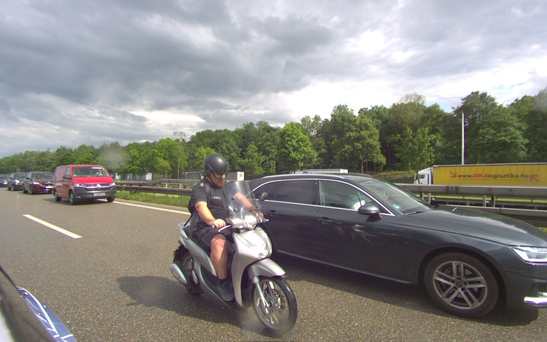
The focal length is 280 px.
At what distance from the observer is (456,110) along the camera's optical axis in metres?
50.9

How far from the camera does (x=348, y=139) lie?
5858 centimetres

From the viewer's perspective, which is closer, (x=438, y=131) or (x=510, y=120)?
(x=510, y=120)

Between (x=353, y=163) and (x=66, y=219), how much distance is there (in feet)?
175

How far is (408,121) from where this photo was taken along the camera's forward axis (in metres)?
57.9

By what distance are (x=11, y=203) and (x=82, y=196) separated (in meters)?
5.62

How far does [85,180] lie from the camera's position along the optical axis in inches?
545

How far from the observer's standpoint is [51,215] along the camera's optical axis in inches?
412

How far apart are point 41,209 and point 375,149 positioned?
5278cm

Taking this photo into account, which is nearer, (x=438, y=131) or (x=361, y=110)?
(x=438, y=131)

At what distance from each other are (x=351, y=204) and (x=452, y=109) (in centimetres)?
6136

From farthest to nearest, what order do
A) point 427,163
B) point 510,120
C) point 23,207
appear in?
point 510,120
point 427,163
point 23,207

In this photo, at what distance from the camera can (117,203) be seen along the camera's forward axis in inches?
581

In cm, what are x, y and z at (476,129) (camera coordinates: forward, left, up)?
(4697, -3429, 651)

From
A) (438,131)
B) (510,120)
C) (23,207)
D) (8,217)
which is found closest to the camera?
(8,217)

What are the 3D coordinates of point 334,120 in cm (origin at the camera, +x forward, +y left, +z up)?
(7343, -1676, 1253)

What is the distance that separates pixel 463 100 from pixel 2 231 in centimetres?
6106

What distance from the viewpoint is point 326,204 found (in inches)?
188

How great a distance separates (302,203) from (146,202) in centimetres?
1225

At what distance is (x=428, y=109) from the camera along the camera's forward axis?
56.3 meters

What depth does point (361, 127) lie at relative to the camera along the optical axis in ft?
192

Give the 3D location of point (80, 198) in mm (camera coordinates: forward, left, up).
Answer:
(13370, 8876, -1289)

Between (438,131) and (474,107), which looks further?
(438,131)
